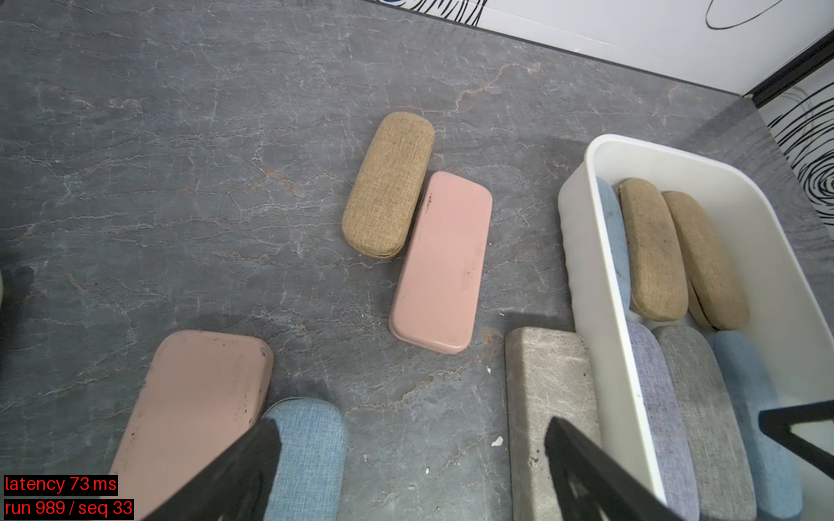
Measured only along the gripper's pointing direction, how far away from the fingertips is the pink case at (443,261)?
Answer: 17.0 cm
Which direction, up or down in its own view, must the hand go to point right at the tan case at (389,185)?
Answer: Up
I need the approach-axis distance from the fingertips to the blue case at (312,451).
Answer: 5.3 cm
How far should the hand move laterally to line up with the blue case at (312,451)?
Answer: 6.5 cm to the left
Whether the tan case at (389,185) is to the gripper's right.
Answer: Nope
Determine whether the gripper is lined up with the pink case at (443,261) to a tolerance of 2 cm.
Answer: Nope
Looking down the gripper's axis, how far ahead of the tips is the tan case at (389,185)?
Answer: 21.0 cm
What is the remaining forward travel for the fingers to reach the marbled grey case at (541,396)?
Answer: 10.2 cm
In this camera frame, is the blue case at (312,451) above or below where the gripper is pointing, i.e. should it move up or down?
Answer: Down
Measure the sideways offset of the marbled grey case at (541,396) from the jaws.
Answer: 10.2 cm to the right
